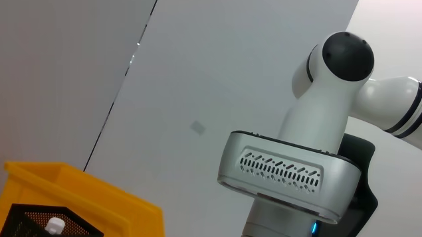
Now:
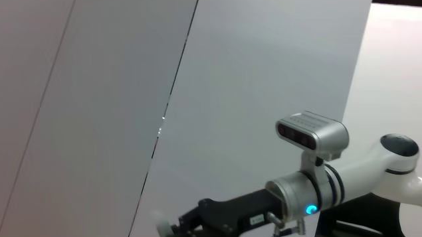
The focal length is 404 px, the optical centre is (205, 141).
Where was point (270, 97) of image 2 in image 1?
[266, 16]
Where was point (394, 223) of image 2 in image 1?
[364, 174]
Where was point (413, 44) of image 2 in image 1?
[418, 0]
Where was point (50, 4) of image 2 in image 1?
out of view
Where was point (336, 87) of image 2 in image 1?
[338, 15]
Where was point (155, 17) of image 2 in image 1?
out of view
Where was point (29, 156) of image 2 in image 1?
out of view
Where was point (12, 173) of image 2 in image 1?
out of view
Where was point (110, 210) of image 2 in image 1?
[79, 109]
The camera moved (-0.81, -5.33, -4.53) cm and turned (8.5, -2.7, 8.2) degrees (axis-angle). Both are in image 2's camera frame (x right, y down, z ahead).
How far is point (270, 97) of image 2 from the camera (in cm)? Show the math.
In image 1: (266, 16)
Lens distortion: small
Without the rotation = (266, 16) rotated by (-8.5, 2.7, -8.2) degrees = (269, 70)
Shift in y = 70 − 97 = -27 px
Pixels from centre = 70 − 141 = -71 px
Depth = (focal length × move down − pixels from centre × move ahead) ÷ shift = (404 × (-5.33) − (-71) × (-4.53)) ÷ (-27) = (-2153.32 − 321.63) ÷ (-27) = -2474.95 ÷ (-27) = 91.7 cm
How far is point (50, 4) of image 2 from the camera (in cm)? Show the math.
In image 1: out of view, so can't triangulate
Depth ≈ 56.9 cm
